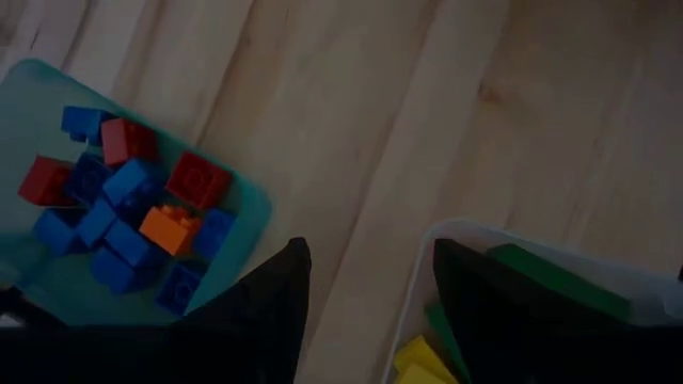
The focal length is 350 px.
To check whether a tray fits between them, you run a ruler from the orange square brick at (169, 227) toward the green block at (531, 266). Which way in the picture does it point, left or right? Right.
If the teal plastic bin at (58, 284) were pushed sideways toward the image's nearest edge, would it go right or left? Left.
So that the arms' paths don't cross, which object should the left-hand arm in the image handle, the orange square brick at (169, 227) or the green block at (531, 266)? The orange square brick.
